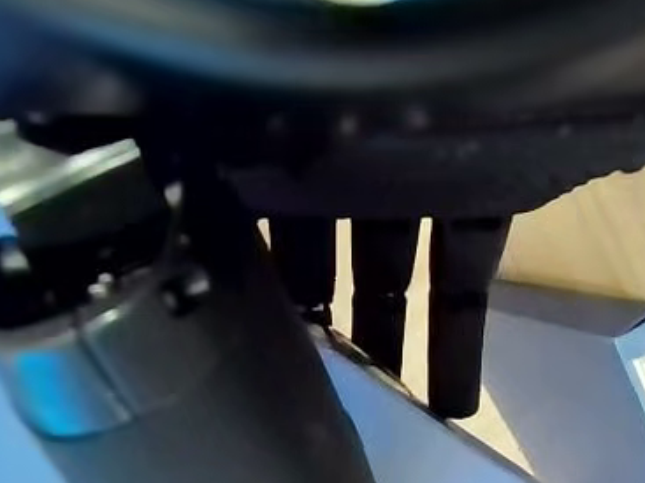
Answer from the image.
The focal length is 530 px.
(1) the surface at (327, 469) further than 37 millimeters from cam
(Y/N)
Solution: Y
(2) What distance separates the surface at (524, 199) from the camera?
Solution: Somewhere near 74 millimeters.
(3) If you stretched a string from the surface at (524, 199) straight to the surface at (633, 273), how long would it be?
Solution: I get 328 millimeters.
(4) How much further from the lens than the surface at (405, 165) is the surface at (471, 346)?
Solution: The surface at (471, 346) is 70 millimeters farther back.
